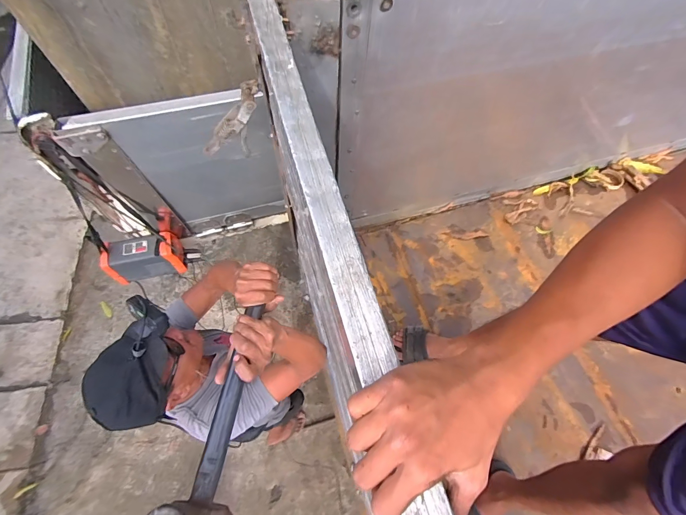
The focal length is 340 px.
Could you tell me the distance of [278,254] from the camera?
2355mm

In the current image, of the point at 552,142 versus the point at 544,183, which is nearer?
the point at 552,142

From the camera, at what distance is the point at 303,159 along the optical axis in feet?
1.224

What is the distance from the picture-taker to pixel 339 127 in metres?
0.784

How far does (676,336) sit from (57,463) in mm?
2706

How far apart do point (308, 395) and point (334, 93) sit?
70.64 inches

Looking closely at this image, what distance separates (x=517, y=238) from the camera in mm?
1234

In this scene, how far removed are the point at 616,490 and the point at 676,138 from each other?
1463 mm

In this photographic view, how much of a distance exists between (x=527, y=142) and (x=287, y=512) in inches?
78.10

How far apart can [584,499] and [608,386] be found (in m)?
0.560

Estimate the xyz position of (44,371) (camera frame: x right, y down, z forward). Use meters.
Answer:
(-1.845, 0.704, 2.083)

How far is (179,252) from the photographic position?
1234mm

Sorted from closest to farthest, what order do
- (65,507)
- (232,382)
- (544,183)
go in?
(232,382) < (544,183) < (65,507)

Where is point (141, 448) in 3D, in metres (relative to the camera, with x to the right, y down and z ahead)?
(-1.114, 1.054, 1.867)

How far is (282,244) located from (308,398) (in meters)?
1.082

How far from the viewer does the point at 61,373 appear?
6.820ft

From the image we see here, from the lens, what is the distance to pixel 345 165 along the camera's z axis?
0.907 metres

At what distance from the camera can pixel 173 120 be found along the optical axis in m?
0.831

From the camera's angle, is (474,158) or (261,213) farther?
(261,213)

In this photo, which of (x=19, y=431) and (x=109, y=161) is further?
(x=19, y=431)

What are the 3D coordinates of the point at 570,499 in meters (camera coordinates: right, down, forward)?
(0.419, 0.444, 0.621)

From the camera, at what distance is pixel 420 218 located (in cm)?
126.9

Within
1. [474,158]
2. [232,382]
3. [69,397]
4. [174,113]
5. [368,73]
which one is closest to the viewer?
[232,382]
